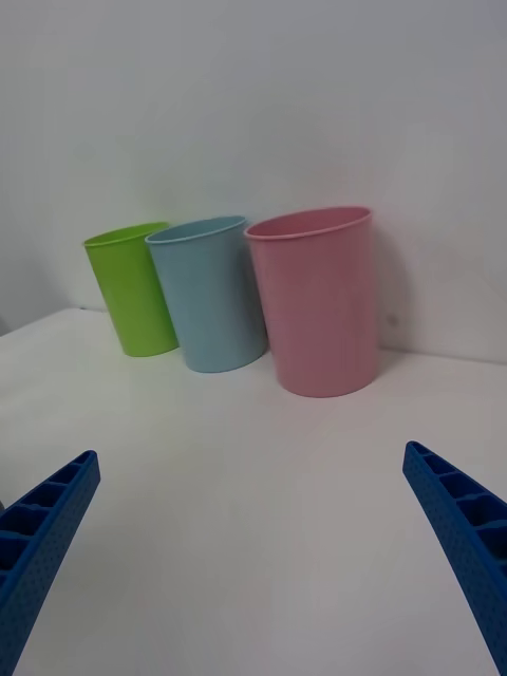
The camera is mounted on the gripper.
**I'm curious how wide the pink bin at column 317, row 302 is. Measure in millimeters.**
150 millimeters or so.

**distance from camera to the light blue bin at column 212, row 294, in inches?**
Close to 24.6 inches.

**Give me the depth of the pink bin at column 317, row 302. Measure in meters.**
The pink bin at column 317, row 302 sits about 0.504 meters away.

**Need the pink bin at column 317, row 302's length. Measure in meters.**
Estimated 0.267 meters.

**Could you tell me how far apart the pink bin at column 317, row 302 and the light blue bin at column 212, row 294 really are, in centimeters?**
The distance is about 18.4 centimeters.

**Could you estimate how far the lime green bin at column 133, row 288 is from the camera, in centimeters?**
Depth: 73.7 centimeters.

